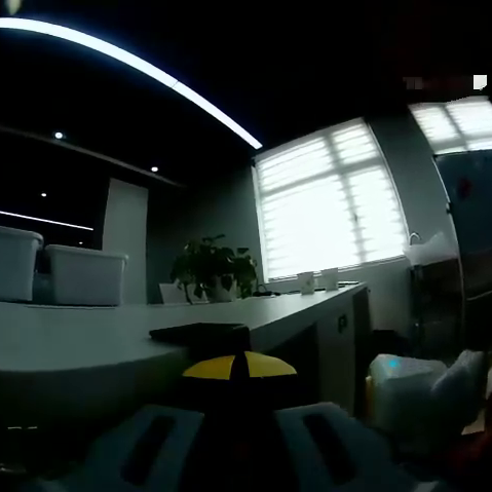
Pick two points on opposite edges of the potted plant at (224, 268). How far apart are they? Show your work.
Real span ≈ 40.2 cm
Edge pixels: (171, 270), (254, 267)
Span in pixels = √((254 - 171)² + (270 - 267)²) = 83 px
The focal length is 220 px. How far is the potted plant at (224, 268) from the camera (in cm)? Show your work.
Distance from the camera = focal length · real span / span in pixels = 220 · 40.2 / 83 = 106.6 cm
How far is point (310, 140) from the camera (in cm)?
256.0
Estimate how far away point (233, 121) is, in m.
2.206
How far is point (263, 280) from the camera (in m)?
2.684
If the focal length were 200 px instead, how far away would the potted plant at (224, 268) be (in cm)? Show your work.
Distance from the camera = focal length · real span / span in pixels = 200 · 40.2 / 83 = 96.9 cm
